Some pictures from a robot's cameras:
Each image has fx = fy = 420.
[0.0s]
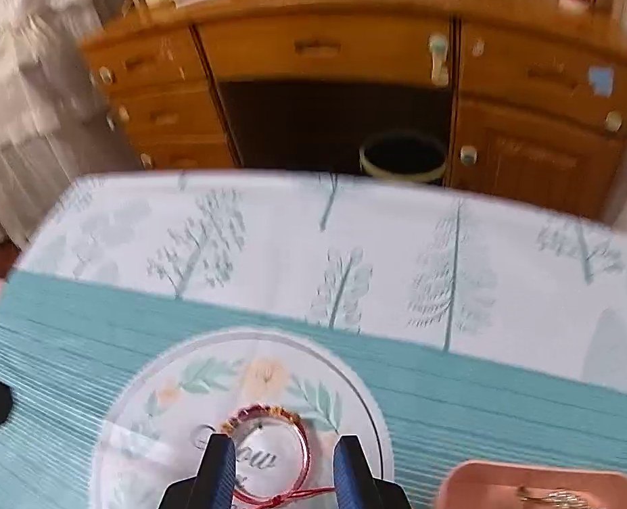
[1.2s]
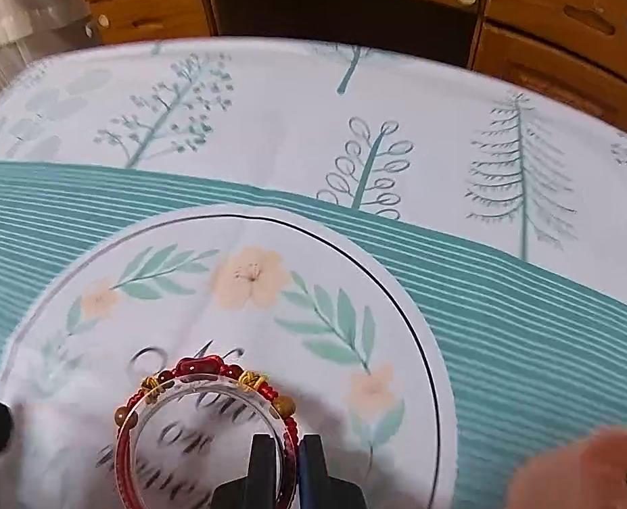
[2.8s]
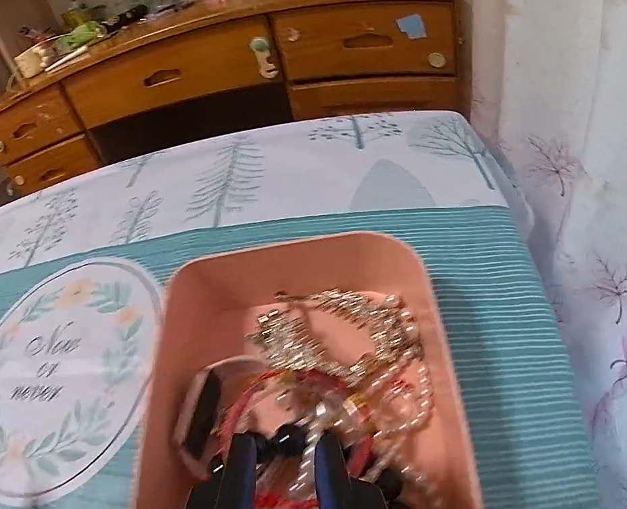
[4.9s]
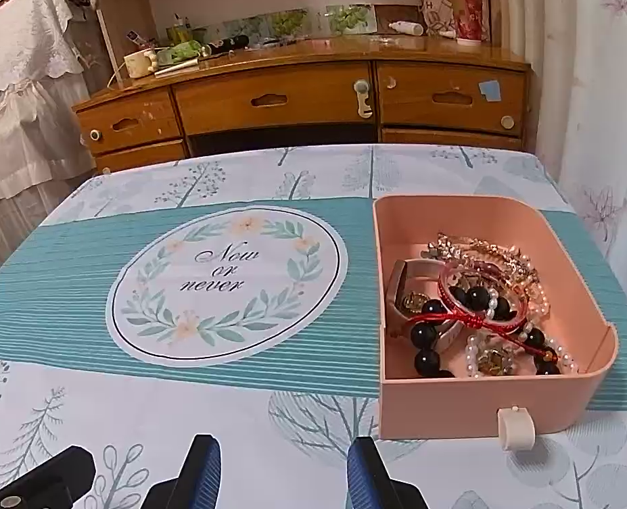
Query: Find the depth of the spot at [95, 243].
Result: Looks like 0.423 m.
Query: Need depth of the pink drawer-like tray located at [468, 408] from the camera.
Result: Roughly 0.177 m.
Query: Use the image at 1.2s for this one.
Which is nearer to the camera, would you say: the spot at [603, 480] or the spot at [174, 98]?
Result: The spot at [603, 480] is closer to the camera.
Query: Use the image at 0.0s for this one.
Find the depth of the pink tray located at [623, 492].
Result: Maybe 0.155 m.
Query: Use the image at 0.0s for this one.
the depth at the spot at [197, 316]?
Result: Close to 0.308 m.
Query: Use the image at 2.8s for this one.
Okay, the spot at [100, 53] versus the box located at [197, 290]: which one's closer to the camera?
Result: The box located at [197, 290] is closer to the camera.
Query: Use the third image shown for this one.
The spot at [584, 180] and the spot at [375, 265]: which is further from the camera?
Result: The spot at [584, 180] is deeper.
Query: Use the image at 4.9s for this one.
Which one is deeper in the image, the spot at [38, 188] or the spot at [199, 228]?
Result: The spot at [38, 188] is the farther one.
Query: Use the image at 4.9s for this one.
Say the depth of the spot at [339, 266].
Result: About 0.323 m from the camera.
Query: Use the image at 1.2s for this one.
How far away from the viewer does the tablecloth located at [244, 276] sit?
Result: It's roughly 0.172 m from the lens.
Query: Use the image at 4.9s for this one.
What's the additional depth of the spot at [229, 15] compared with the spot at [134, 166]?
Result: About 0.199 m further away.
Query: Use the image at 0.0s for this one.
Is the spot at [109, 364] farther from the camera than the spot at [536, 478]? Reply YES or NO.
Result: YES
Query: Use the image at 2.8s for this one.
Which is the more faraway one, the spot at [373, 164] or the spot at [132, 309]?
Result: The spot at [373, 164] sits farther back.
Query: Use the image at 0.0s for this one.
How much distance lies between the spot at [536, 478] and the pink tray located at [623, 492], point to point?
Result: It comes to 0.060 m.
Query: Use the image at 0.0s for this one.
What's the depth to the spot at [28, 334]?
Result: Somewhere near 0.326 m.
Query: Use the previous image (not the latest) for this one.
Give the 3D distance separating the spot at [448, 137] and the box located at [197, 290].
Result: Around 0.264 m.
